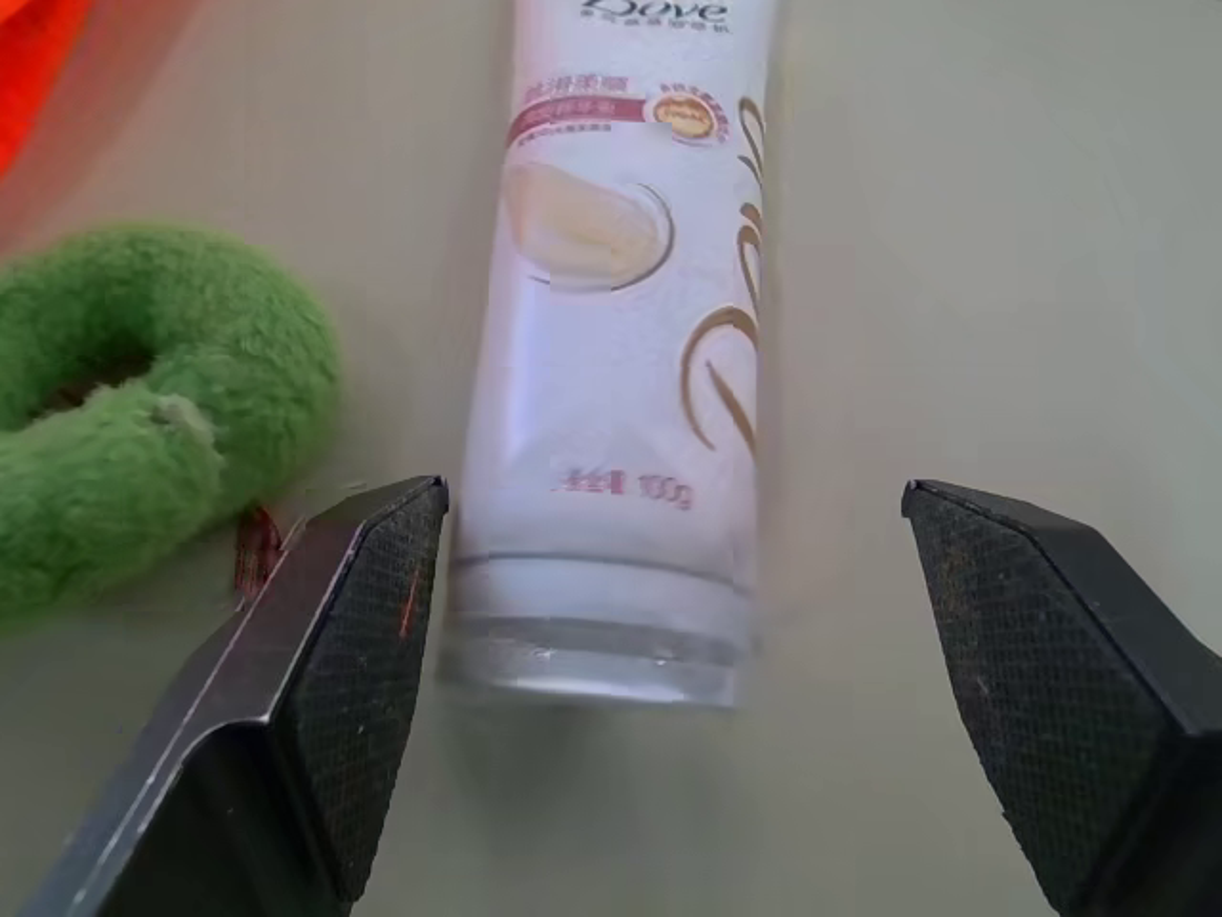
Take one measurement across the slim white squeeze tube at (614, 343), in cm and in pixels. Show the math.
Real size ≈ 4.2 cm
Opposite edges: (486, 333), (754, 355)
Size in the image = √((754 - 486)² + (355 - 333)²) = 269 px
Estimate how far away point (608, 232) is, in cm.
12.1
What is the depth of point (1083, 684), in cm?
6.5
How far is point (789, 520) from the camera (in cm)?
12.8
